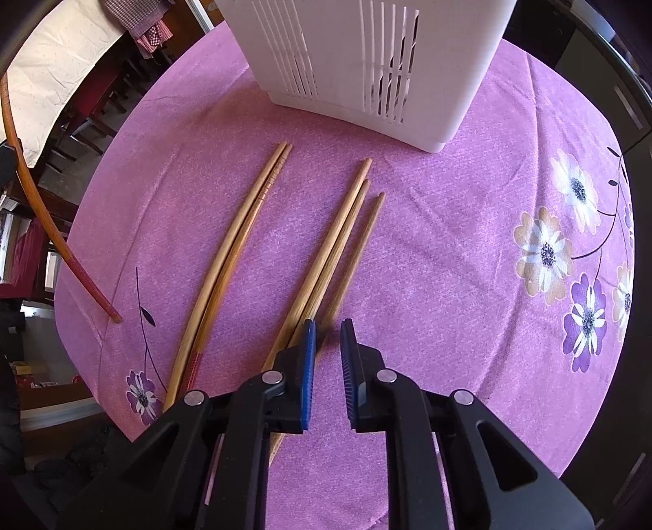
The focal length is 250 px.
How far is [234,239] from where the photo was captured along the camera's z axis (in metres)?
0.143

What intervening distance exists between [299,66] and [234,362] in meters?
0.175

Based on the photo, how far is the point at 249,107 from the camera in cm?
16.2

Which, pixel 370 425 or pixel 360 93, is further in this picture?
pixel 360 93

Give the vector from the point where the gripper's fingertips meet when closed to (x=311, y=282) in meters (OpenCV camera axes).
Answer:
(-0.008, -0.029, 0.005)

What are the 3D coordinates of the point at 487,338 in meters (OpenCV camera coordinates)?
(0.094, 0.040, 0.118)

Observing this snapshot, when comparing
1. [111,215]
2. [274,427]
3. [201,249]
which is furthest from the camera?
[111,215]

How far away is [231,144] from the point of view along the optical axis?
0.158 m

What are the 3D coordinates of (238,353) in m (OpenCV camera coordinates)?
(-0.050, 0.050, 0.136)

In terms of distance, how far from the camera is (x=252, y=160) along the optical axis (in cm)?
15.3

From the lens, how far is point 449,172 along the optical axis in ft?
0.440

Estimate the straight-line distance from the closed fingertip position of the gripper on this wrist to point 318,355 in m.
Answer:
0.011

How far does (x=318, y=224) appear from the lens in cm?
14.0

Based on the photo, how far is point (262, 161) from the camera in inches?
5.97

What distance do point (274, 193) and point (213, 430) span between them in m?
0.130

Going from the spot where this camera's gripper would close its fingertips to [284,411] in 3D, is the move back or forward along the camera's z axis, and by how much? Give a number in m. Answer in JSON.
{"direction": "back", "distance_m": 0.063}

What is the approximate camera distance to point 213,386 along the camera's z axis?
5.32 inches

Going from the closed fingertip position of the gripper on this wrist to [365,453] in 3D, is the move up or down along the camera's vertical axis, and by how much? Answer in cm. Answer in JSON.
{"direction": "down", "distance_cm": 7.2}

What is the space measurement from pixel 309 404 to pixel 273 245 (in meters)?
0.092

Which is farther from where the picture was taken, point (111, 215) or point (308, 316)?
point (111, 215)

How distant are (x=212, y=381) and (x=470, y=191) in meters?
0.200

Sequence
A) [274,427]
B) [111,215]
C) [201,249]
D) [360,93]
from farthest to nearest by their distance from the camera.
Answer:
[111,215] > [201,249] > [360,93] > [274,427]

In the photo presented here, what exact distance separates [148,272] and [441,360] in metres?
0.203

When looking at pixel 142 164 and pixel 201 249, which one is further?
pixel 142 164

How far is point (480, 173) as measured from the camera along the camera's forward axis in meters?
0.131

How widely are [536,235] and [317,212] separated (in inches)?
5.73

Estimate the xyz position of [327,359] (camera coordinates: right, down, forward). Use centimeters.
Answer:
(0.2, 4.8, 12.9)
